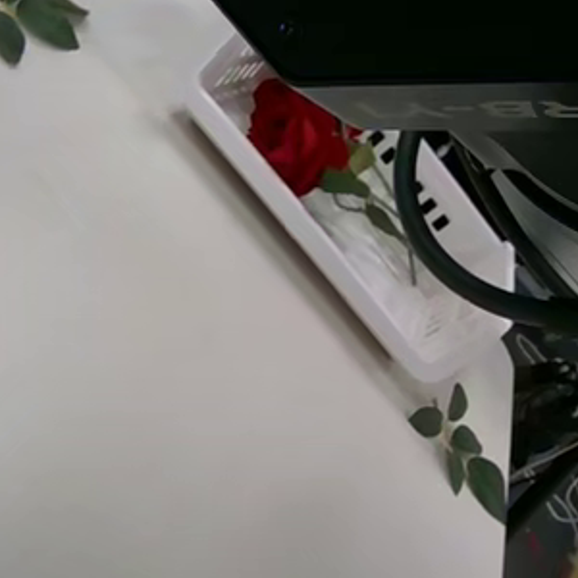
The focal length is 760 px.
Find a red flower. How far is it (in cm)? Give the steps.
Position in the image: (299, 141)
Endpoints: (258, 88), (325, 168)
Span in pixels = sqrt((325 - 258)**2 + (168 - 88)**2) = 104 px
Physical span ~ 10.7 cm
Depth = focal length * physical span / span in pixels = 760 * 10.7 / 104 = 78.2 cm
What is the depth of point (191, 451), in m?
0.44
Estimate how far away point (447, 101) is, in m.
0.09
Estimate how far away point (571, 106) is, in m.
0.09
